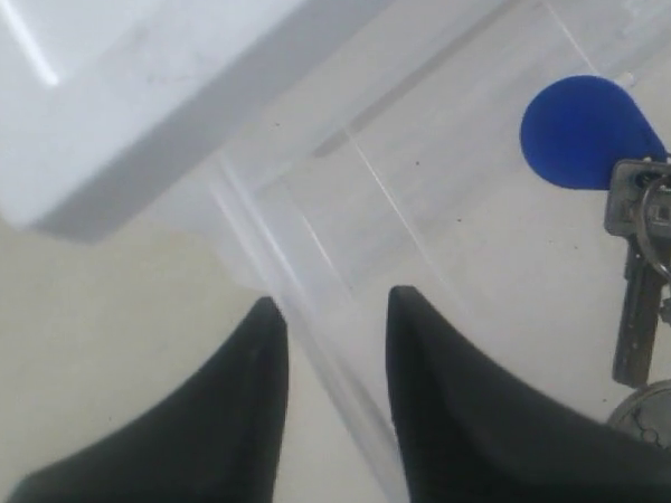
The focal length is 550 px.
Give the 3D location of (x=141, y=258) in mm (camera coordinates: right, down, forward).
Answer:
(-130, 5, 368)

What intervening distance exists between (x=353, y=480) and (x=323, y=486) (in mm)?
17

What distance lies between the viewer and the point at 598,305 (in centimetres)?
29.0

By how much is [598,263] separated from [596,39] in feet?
0.435

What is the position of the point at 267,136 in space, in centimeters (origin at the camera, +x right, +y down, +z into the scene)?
(-4.5, -7.6, 36.1)

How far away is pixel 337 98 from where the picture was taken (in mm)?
352

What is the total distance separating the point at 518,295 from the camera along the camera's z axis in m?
0.302

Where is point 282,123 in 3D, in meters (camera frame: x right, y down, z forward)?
(-0.035, -0.085, 0.359)

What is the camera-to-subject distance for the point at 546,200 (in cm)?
30.7

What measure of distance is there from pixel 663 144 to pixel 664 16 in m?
0.079

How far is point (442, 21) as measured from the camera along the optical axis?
1.138ft

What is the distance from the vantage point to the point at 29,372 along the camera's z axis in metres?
0.369

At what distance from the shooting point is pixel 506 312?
0.302m

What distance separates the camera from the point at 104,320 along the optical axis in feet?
1.202

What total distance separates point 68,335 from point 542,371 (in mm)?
295

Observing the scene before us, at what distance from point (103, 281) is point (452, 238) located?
23.1 cm

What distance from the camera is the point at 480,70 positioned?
0.333 meters

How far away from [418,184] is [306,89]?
0.333ft
